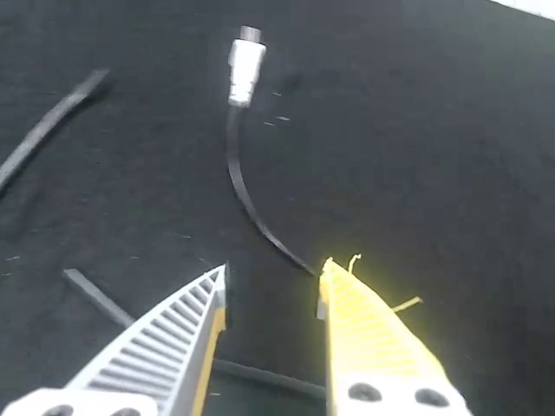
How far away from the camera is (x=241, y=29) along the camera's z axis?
0.28 metres

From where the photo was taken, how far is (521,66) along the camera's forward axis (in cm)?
35.5

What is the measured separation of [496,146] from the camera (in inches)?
11.60

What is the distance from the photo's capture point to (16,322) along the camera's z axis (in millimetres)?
162

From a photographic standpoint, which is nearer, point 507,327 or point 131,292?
point 131,292

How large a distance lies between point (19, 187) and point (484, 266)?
25.4 cm

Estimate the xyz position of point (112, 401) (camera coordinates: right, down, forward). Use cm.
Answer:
(-2.7, 3.5, 6.9)

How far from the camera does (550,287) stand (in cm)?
24.5

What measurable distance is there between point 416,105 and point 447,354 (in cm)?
17.5

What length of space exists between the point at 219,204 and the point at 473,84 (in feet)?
0.79

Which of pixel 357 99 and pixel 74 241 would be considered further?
pixel 357 99

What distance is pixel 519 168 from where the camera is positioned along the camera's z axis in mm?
290

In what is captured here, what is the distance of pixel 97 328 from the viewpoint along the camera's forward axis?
0.17m

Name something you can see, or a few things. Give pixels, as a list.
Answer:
- thin black cord (247,203)

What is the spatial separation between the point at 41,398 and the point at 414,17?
0.38m

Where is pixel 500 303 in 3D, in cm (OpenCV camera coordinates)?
(13.6, 5.9, 23.0)

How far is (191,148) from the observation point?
227 mm
